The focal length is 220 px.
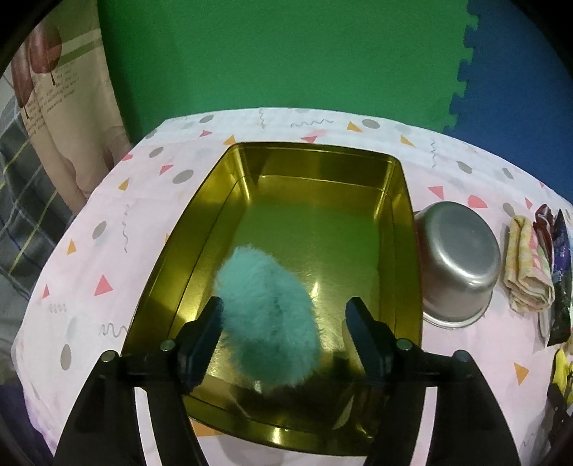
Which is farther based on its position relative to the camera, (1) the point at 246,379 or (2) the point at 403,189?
(2) the point at 403,189

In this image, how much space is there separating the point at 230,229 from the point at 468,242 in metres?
0.216

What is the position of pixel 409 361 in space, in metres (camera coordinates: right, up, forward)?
(0.044, -0.042, 0.062)

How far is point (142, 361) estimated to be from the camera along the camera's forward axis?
6.5 centimetres

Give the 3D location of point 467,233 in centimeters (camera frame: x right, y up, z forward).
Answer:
(15.2, 0.8, 13.8)

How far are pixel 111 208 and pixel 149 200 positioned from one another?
3.28 inches

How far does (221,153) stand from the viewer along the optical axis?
289mm

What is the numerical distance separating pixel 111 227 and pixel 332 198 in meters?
0.287

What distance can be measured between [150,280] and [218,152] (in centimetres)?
22.7

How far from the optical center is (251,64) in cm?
30.7

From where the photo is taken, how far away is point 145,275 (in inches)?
7.38

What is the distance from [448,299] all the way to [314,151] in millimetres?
181

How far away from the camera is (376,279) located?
0.171m

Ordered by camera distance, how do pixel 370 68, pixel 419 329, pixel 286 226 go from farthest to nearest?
pixel 370 68 → pixel 286 226 → pixel 419 329

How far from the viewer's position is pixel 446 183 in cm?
22.7

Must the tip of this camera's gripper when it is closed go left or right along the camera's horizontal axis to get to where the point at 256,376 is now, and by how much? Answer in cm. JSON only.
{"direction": "left", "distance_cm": 2.0}

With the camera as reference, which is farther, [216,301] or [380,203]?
[380,203]

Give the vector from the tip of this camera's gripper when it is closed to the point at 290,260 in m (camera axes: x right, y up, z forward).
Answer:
(0.005, 0.021, 0.056)

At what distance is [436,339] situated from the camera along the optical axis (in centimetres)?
13.6

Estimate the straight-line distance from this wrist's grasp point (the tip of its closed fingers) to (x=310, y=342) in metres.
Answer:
0.040

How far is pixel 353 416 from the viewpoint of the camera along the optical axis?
11.3cm

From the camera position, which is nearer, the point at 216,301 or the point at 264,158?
the point at 216,301

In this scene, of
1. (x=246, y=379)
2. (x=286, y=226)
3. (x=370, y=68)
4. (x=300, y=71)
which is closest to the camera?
(x=246, y=379)

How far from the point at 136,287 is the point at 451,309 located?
0.284m

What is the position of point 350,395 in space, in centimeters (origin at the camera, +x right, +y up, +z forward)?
(4.5, -10.5, 12.2)

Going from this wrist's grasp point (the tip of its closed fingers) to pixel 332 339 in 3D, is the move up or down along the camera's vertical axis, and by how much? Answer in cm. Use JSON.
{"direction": "down", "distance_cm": 3.4}

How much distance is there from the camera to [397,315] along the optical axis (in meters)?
0.137
